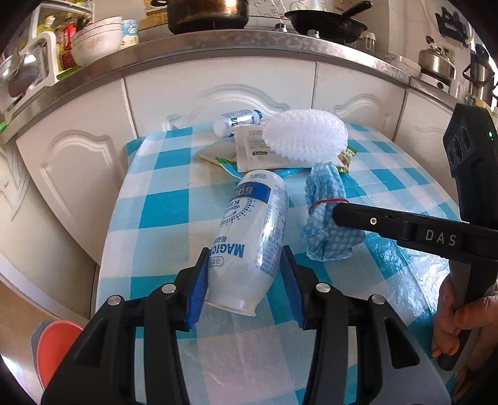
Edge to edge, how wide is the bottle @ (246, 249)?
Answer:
About 38 mm.
